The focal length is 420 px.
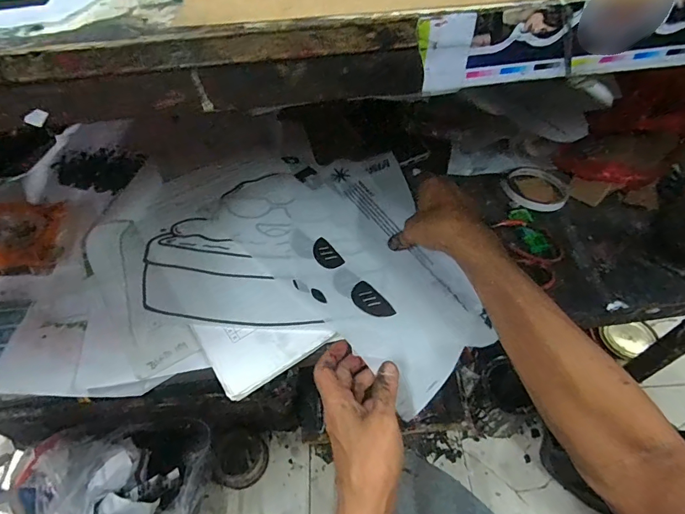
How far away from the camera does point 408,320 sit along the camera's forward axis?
17.92 inches

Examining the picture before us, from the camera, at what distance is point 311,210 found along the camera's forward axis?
55.5 cm

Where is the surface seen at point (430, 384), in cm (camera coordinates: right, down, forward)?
(8.9, 12.9, 42.2)

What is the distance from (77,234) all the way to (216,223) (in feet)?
0.583

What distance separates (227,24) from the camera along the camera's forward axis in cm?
19.6

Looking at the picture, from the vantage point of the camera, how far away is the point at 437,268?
1.631ft

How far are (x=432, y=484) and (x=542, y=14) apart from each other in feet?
1.986

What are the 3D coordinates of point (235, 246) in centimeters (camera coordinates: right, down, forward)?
(-13.4, -1.3, 51.7)

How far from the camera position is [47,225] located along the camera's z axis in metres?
0.540

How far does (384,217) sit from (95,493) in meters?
0.566

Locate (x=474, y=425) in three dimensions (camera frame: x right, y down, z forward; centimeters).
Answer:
(25.9, 33.1, 81.7)

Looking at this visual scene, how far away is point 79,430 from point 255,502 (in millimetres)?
331

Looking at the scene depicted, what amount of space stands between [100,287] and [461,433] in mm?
692

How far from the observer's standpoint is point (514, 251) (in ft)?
1.650

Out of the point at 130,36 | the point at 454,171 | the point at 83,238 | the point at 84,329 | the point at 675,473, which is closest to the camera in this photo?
the point at 130,36

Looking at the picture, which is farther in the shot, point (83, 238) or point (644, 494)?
point (83, 238)

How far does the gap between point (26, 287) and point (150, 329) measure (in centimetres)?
17.8

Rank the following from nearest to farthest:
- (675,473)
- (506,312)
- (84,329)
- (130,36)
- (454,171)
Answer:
(130,36)
(675,473)
(506,312)
(84,329)
(454,171)

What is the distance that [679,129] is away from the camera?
0.512 meters

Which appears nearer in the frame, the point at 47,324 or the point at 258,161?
the point at 47,324

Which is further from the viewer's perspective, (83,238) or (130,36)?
(83,238)

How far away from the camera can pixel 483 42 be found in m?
0.212

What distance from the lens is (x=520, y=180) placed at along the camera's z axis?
0.584 meters
